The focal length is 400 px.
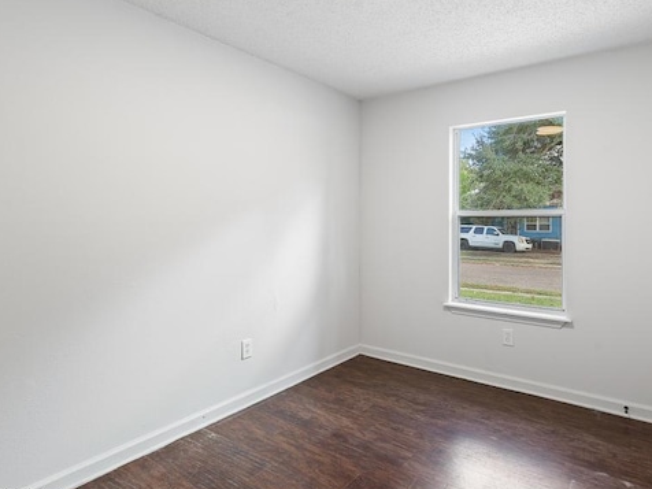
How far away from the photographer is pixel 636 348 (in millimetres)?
2534

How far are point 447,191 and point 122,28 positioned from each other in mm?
2540

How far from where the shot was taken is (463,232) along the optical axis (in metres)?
3.44

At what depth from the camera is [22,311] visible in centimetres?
202

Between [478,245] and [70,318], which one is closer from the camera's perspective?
[70,318]

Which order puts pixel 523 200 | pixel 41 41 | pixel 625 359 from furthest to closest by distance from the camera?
1. pixel 523 200
2. pixel 625 359
3. pixel 41 41

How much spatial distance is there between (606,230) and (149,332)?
3024mm

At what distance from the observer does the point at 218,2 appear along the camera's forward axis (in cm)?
225

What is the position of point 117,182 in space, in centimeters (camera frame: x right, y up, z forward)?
(-112, 34, 230)

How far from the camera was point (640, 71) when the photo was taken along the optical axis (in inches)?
96.3

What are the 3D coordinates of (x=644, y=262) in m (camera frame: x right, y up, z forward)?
(2.12, -0.12, 2.49)

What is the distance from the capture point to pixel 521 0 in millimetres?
2042

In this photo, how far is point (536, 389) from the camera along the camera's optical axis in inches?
117

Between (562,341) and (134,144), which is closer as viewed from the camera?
(134,144)

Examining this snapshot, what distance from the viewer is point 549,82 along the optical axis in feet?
9.23

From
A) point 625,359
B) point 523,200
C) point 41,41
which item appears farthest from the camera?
point 523,200

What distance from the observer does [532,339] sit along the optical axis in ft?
9.76

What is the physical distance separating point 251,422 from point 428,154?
8.28 feet

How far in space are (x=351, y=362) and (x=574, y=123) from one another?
2.74 meters

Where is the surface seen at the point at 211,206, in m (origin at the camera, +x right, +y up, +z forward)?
(-0.74, 0.26, 2.75)

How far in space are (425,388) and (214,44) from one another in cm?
294

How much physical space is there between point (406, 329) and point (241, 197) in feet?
6.26
